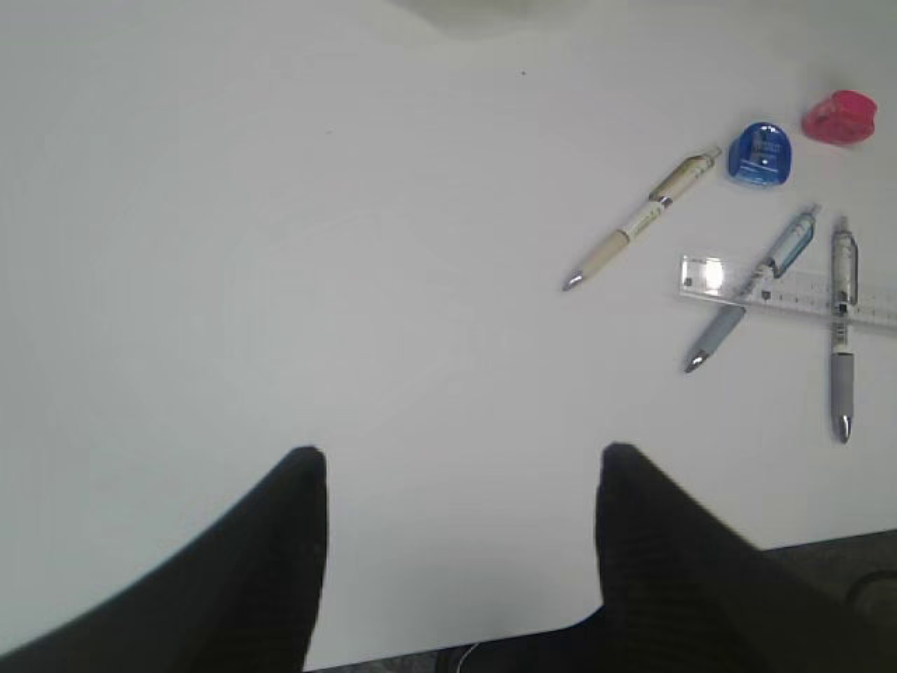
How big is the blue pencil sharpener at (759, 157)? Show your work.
Actual span ≈ 4.2 cm
Endpoints: (759, 122), (759, 185)
Span in the image = 185 - 122 = 63 px
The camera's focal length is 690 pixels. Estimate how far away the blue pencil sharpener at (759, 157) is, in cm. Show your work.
Depth = focal length · actual span / span in the image = 690 · 4.2 / 63 = 46.0 cm
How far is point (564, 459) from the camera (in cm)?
41.9
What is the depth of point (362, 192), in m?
0.455
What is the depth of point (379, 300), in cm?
43.7
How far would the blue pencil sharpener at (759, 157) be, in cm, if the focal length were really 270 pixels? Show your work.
Depth = focal length · actual span / span in the image = 270 · 4.2 / 63 = 18.0 cm
